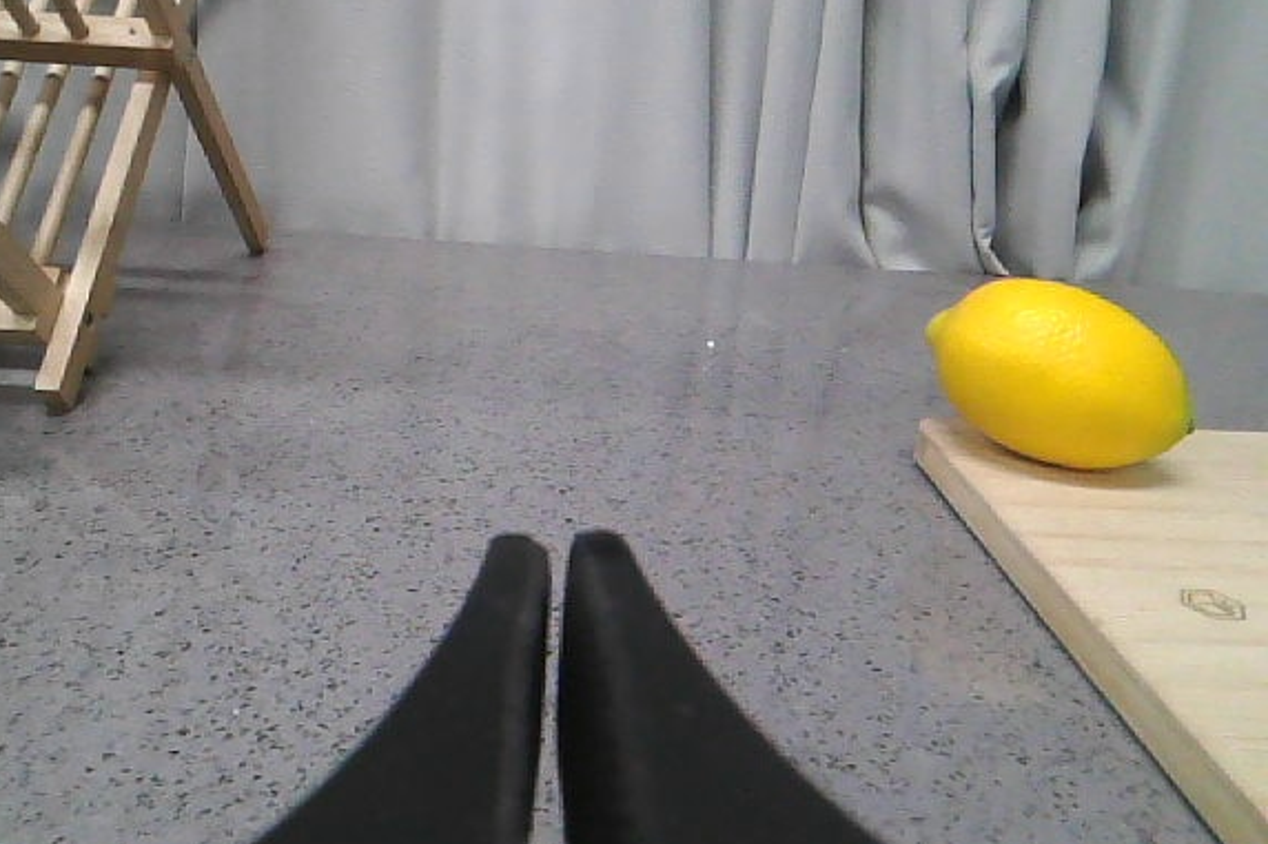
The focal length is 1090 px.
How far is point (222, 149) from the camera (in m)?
0.608
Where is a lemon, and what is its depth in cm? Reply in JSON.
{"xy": [1062, 375], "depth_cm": 37.6}
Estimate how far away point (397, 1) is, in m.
0.737
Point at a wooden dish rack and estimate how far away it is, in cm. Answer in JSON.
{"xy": [12, 80], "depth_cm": 54.3}
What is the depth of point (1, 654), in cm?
29.1
